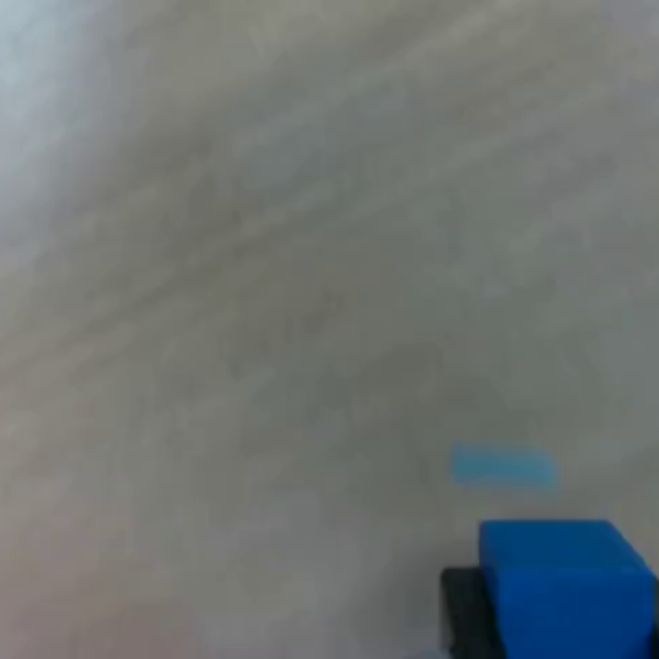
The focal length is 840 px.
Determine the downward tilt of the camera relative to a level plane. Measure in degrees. 80°
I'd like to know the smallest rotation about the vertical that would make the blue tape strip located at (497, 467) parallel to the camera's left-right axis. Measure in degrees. 2°
